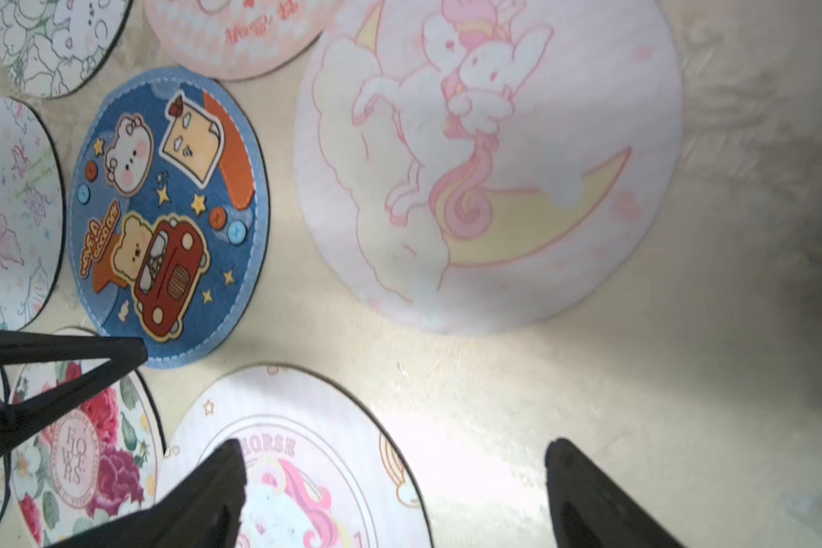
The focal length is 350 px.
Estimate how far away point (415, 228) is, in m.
0.174
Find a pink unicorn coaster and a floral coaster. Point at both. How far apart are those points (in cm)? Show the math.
Pink unicorn coaster: pixel (489, 117), depth ≈ 16.2 cm
Floral coaster: pixel (85, 470), depth ≈ 25.5 cm
Gap across the image ≈ 34.1 cm
Depth gap = 25.5 - 16.2 = 9.3 cm
Total distance = sqrt(gap across the image^2 + depth gap^2) = sqrt(34.1^2 + 9.3^2) = 35.3 cm
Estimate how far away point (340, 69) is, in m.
0.187
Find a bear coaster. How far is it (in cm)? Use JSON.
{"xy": [167, 234], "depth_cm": 22.8}
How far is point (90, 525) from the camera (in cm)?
25.3
